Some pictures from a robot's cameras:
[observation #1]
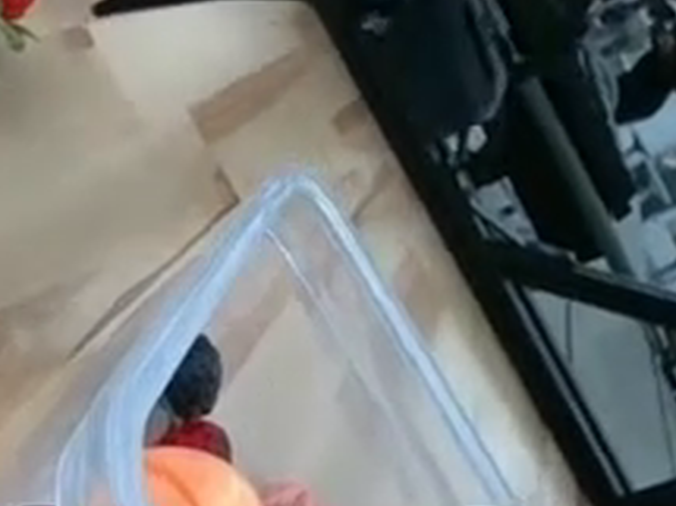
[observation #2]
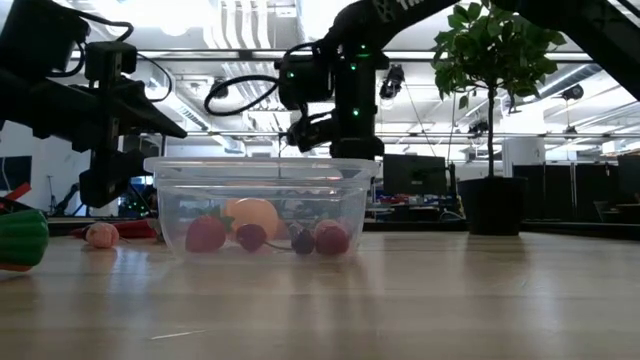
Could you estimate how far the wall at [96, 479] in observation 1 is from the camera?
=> Around 15.3cm.
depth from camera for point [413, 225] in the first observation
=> Around 67.5cm.
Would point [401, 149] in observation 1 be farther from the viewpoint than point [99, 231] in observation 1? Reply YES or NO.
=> YES.
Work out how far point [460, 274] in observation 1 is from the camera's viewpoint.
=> Around 72.6cm.
